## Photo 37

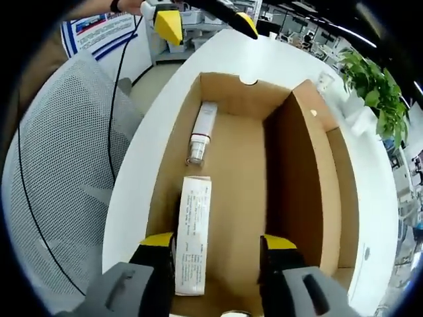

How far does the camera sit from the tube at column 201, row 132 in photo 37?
19.8 centimetres

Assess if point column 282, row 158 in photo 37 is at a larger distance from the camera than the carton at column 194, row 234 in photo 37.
yes

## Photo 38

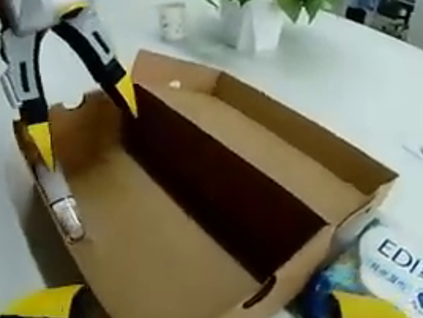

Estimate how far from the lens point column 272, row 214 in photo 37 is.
18.2 centimetres

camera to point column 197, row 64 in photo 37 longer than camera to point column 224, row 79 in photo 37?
yes

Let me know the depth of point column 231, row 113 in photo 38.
44.6 centimetres

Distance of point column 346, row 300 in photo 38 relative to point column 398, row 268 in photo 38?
15.8 centimetres

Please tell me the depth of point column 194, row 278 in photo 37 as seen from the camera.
8.6 centimetres

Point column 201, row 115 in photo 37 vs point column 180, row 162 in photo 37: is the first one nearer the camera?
no

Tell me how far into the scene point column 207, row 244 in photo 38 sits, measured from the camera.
30.9 centimetres

